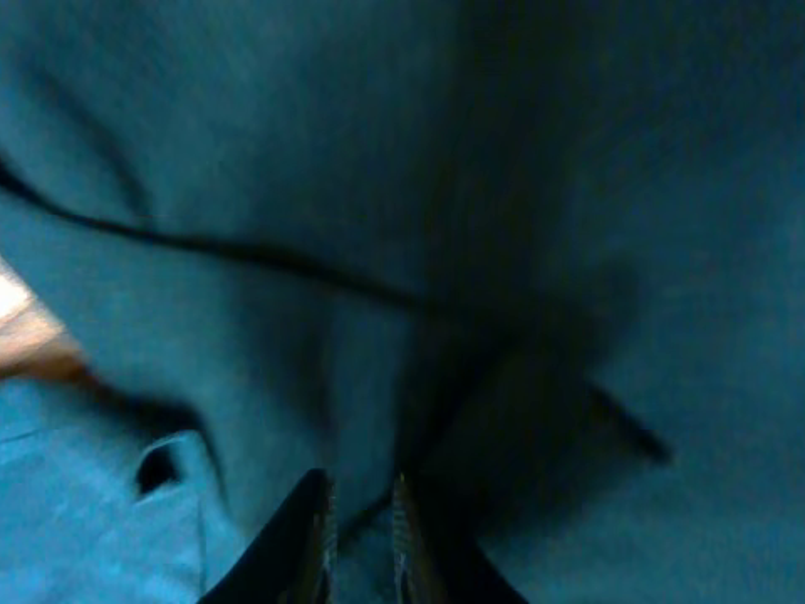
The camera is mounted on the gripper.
- My camera shows the cloth at (x=373, y=218); should I move up or down in this frame to point straight at it?
- Up, in the image.
- Looking down the gripper's axis, how far ahead of the tips is the cloth at (x=373, y=218)? (in millimeters) No need to be exact.
- 24 mm from the fingertips.
- how much to nudge the hand left or right for the cloth at (x=373, y=218)
(in millimeters) No need to be exact.
- 2 mm right or so.
